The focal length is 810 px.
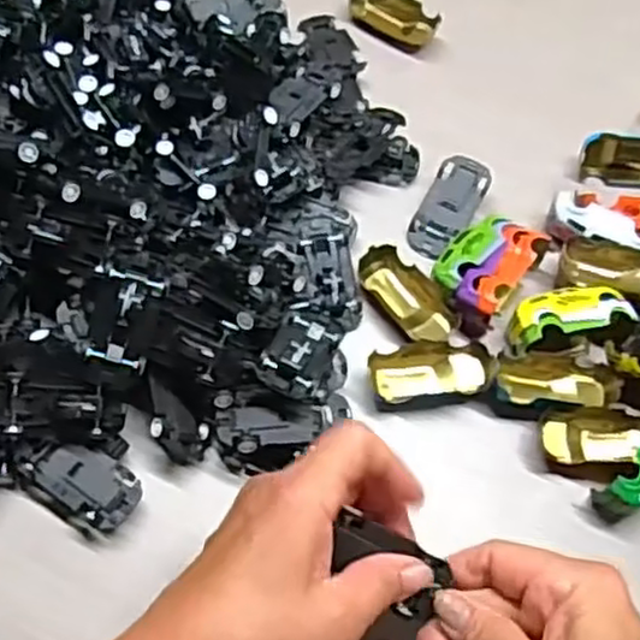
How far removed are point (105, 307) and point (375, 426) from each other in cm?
15.2

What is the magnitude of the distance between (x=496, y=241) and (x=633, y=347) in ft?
0.30

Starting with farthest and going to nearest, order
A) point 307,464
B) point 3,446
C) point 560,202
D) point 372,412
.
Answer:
point 560,202 → point 372,412 → point 3,446 → point 307,464

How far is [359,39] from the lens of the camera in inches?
21.50

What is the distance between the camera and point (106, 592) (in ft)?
1.19

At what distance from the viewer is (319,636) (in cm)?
28.4

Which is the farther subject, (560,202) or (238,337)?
(560,202)

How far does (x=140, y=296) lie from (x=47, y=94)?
0.12 meters

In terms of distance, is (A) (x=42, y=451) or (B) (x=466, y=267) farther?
(B) (x=466, y=267)

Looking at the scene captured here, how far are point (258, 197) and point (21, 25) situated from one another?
0.513 feet

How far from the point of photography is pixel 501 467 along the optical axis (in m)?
0.43

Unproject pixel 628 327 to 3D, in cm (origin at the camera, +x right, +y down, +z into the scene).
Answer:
(16.5, 0.5, 44.9)

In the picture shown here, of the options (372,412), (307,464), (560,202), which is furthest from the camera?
(560,202)

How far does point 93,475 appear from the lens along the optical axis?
0.38 metres

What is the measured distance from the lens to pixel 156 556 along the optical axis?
1.238 ft

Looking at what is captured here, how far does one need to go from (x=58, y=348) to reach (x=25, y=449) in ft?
0.17

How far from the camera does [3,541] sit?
36.8 centimetres

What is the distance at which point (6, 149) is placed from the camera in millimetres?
386

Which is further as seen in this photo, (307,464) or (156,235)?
(156,235)

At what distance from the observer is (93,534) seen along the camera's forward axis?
14.74 inches

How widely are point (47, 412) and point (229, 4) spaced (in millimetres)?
303

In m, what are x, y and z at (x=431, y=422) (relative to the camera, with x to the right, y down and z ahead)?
(0.058, 0.055, 0.432)

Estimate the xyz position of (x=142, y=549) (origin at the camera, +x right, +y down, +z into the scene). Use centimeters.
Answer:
(-8.4, 10.8, 37.7)
